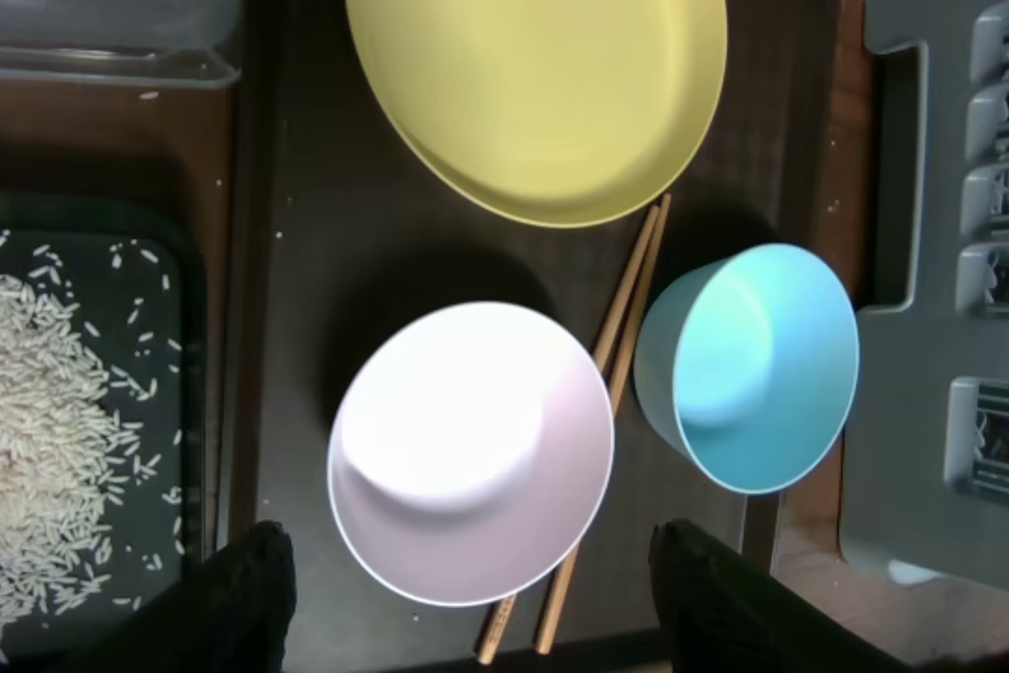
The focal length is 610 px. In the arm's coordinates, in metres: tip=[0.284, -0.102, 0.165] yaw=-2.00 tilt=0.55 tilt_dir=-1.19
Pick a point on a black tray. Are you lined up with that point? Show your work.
Black tray: pixel (75, 223)
Where the gripper would land: (306, 390)
Gap right in the image ~ -0.082 m
Gap up in the image ~ 0.064 m
Image right, in the arm's axes = (cos(yaw), sin(yaw)) = (cos(-2.00), sin(-2.00)) = (-0.416, -0.909)
Image up, in the arm's axes = (-sin(yaw), cos(yaw)) = (0.909, -0.416)
Move = gap right * image right + gap up * image up = -0.082 * (-0.416, -0.909) + 0.064 * (0.909, -0.416) = (0.092, 0.048) m
New position = tip + move = (0.284, -0.102) + (0.092, 0.048) = (0.376, -0.054) m
Distance to move = sqrt(0.092**2 + 0.048**2) = 0.104 m
Lined up (within 0.02 m)? 0.104 >= 0.02, so no
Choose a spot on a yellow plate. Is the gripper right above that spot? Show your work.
Yellow plate: pixel (548, 94)
Where the gripper would land: (306, 390)
Gap right in the image ~ 0.109 m
Gap up in the image ~ 0.134 m
Image right, in the arm's axes = (cos(yaw), sin(yaw)) = (cos(-2.00), sin(-2.00)) = (-0.416, -0.909)
Image up, in the arm's axes = (-sin(yaw), cos(yaw)) = (0.909, -0.416)
Move = gap right * image right + gap up * image up = 0.109 * (-0.416, -0.909) + 0.134 * (0.909, -0.416) = (0.076, -0.155) m
New position = tip + move = (0.284, -0.102) + (0.076, -0.155) = (0.360, -0.257) m
Distance to move = sqrt(0.076**2 + (-0.155)**2) = 0.173 m
Lined up (within 0.02 m)? 0.173 >= 0.02, so no
